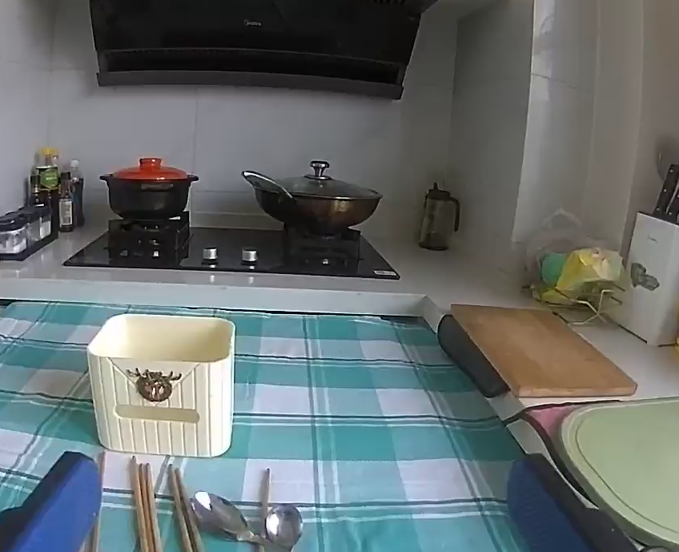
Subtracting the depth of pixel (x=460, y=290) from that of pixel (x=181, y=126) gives 32 centimetres.
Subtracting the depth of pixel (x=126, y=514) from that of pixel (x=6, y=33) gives 52 centimetres.
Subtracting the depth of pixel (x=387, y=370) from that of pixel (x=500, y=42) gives 33 centimetres.
